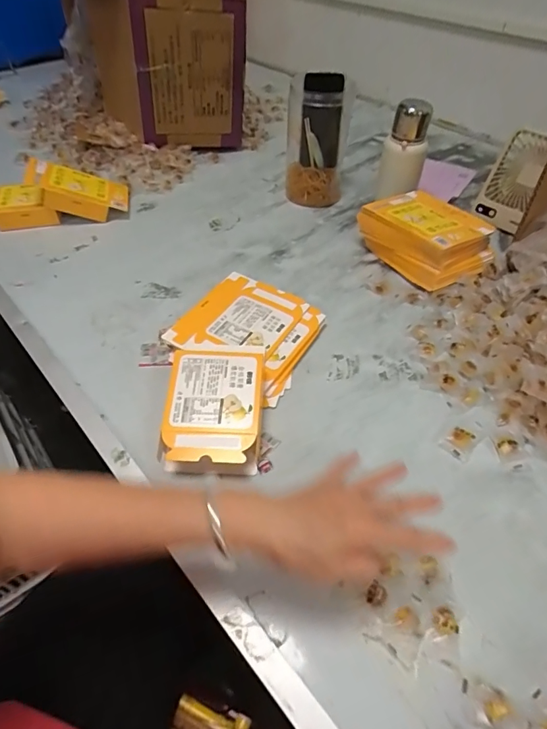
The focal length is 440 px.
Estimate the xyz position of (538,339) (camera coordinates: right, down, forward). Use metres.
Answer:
(0.344, -0.032, 0.566)

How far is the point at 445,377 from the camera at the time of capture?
0.554 m

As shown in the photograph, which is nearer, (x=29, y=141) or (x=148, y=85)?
(x=148, y=85)

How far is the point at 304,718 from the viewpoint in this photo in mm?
337

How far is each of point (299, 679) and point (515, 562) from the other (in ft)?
0.759

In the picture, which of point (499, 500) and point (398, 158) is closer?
point (499, 500)

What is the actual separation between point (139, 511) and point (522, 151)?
2.833 feet

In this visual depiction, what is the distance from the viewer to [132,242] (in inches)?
30.86

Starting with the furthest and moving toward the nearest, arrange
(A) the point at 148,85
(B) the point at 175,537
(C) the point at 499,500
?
(A) the point at 148,85 → (C) the point at 499,500 → (B) the point at 175,537

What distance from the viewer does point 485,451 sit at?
496mm

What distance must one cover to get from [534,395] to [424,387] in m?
0.122

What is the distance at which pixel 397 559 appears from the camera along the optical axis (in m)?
0.407

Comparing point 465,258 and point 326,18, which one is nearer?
point 465,258

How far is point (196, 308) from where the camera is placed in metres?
0.611

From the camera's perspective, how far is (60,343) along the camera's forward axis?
60.4cm

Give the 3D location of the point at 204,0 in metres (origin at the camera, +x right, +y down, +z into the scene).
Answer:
(-0.128, -0.675, 0.810)

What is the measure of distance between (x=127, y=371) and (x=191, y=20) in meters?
0.709

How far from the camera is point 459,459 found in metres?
0.487

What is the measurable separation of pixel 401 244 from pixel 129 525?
58.3cm

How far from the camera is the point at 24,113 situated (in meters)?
1.147

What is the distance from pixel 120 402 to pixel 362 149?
2.839 ft

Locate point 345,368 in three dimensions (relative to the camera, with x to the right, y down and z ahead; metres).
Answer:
(0.096, 0.005, 0.585)

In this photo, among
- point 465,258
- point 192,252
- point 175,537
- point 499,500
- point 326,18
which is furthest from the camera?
point 326,18
